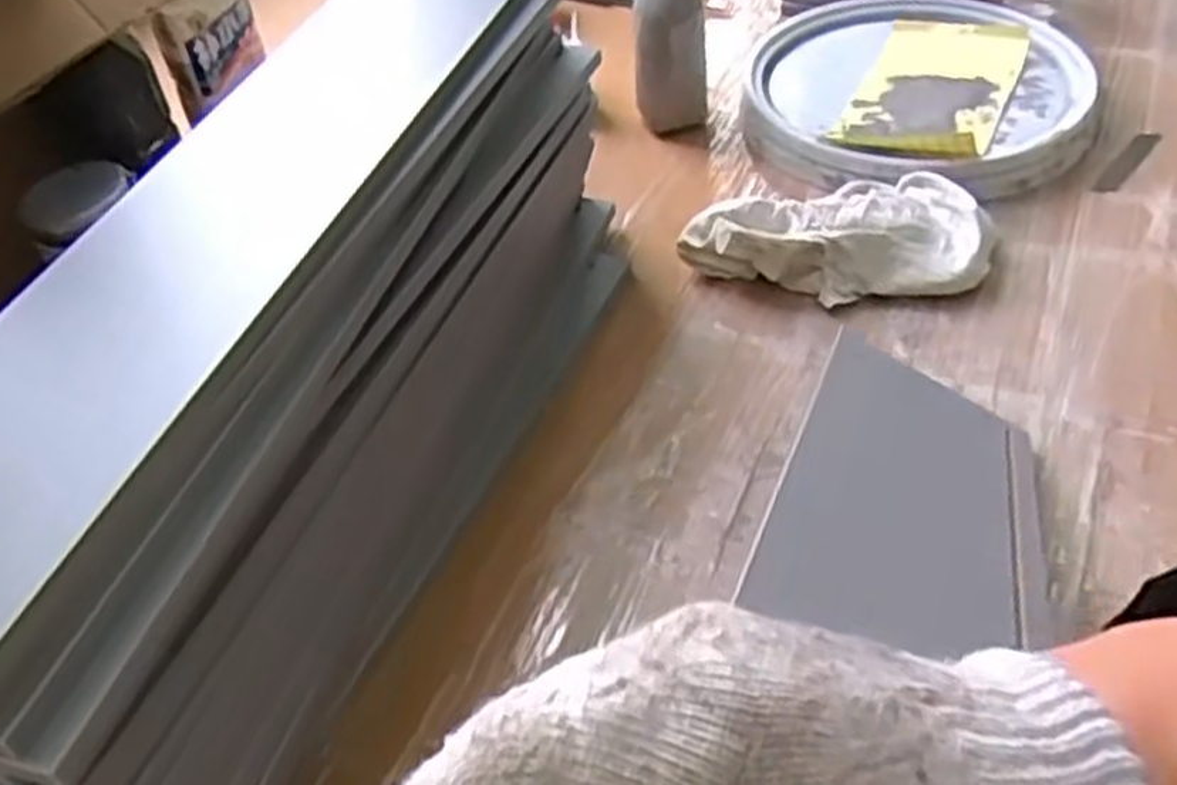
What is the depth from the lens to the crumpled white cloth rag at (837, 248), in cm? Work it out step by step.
Opposite edges: (681, 259), (995, 228)
Physical size parallel to the image plane ~ 23.9 cm
Apparent size = sqrt((995 - 681)**2 + (259 - 228)**2) = 316 px
Focal length ~ 1100 px
Distance from the camera = focal length * physical size / apparent size = 1100 * 23.9 / 316 = 83.2 cm
